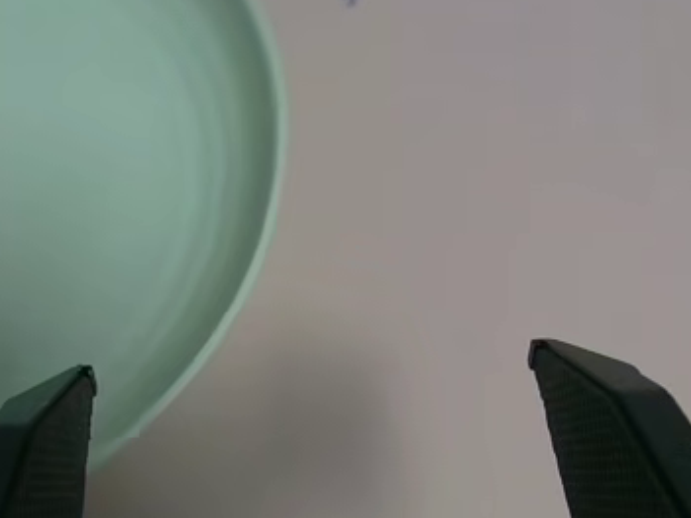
Prompt: depth from camera for point (140,261)
Response: approx. 20.2 centimeters

Prompt: How far does the camera sit from point (179,501)?
Response: approx. 18.1 centimeters

Prompt: Looking at this photo, is point (301,475) farther from the camera than point (63,389)?
Response: yes

Prompt: So which is further, point (682,118) or point (269,381)?
Response: point (682,118)

Prompt: Depth estimate for point (191,481), please.
Response: approx. 18.2 centimeters

